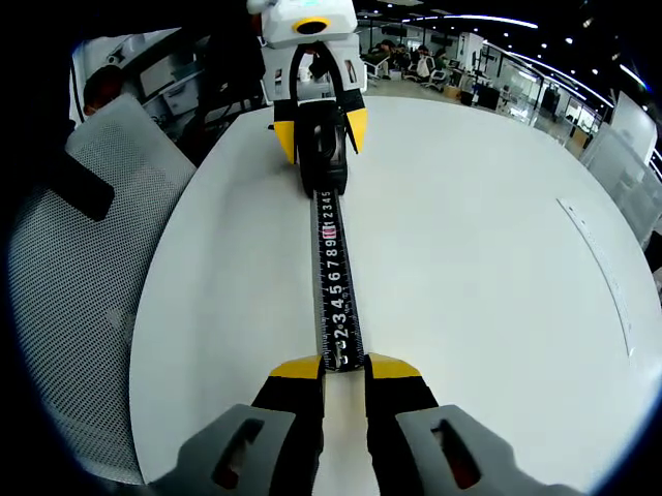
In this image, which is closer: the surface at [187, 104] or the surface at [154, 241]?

Going with the surface at [154, 241].

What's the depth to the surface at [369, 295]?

That's 15 cm.

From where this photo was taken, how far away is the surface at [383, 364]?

Depth: 9 cm.

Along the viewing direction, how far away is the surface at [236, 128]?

37 cm.

